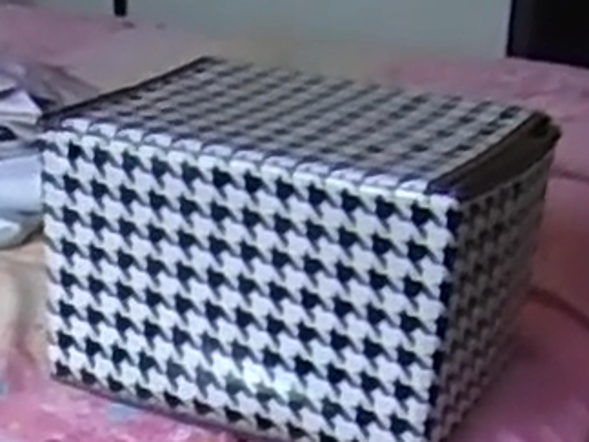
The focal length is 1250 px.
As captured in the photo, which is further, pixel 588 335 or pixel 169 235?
pixel 588 335

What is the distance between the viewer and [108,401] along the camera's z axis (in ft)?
2.50

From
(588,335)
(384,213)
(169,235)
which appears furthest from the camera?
(588,335)

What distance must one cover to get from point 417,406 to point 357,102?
22.9 cm

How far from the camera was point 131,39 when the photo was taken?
6.470ft

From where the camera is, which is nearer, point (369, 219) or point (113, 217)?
point (369, 219)

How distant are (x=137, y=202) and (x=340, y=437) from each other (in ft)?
0.60

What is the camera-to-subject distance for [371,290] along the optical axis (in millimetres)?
687

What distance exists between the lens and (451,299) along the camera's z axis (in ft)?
2.23

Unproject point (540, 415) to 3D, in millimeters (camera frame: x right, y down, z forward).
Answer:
(158, 125, 802)

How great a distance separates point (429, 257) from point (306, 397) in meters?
0.12

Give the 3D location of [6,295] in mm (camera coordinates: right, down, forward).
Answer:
(-210, 54, 910)

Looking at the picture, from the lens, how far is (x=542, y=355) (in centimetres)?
87.4

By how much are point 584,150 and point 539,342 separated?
554mm

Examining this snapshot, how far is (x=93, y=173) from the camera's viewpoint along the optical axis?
2.477ft

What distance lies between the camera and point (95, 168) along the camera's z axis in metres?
0.75

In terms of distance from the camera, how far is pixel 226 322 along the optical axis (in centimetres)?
73.5

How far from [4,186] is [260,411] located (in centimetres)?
40.9

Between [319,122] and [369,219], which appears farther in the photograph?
[319,122]

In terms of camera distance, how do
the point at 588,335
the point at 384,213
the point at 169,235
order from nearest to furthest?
1. the point at 384,213
2. the point at 169,235
3. the point at 588,335

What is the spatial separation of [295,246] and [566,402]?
9.44 inches

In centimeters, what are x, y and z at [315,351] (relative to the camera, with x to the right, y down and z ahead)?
(1.2, 7.5, 71.3)

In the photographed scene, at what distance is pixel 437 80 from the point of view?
5.538ft
